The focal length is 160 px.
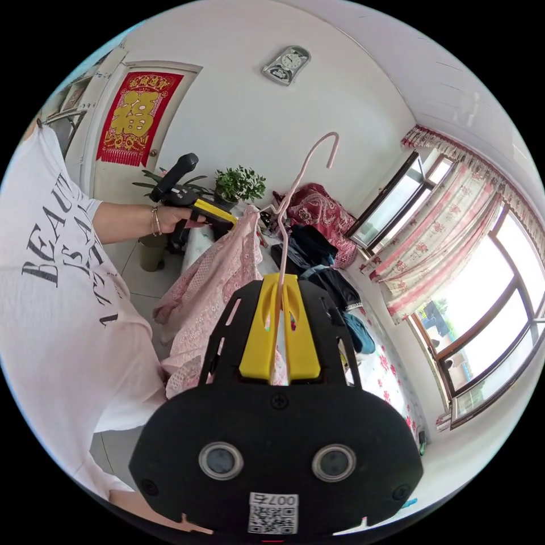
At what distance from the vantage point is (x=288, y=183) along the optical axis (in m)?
1.44

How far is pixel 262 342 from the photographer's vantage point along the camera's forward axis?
0.07 m

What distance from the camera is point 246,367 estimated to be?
0.06 meters

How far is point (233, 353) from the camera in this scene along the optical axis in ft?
0.21

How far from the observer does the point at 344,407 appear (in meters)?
0.04

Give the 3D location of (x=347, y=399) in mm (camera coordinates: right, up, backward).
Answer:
(26, -43, -41)

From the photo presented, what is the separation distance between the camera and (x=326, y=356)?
61 mm

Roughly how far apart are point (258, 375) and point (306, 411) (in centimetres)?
2.5

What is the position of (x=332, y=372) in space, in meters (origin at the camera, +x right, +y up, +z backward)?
(0.024, -0.040, -0.056)

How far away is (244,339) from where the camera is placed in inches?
2.78

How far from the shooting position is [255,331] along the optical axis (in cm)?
7.5

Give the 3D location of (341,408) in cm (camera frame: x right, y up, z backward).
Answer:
(2.3, -4.5, -3.9)

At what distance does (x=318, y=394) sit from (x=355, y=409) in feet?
0.05

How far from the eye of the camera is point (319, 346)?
6.6cm
